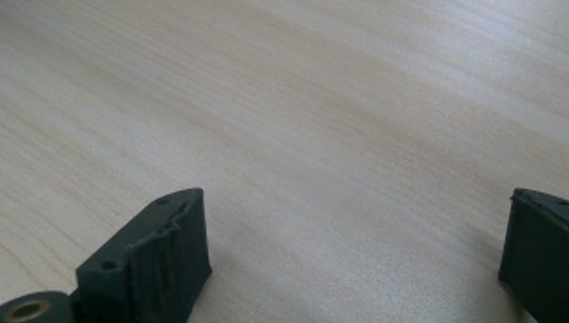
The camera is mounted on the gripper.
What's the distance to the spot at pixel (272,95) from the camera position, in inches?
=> 5.3 inches
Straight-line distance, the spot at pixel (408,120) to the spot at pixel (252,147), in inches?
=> 2.0 inches
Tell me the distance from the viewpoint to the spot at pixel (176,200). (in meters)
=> 0.086 meters
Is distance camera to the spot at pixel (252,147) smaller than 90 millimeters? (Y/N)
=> N
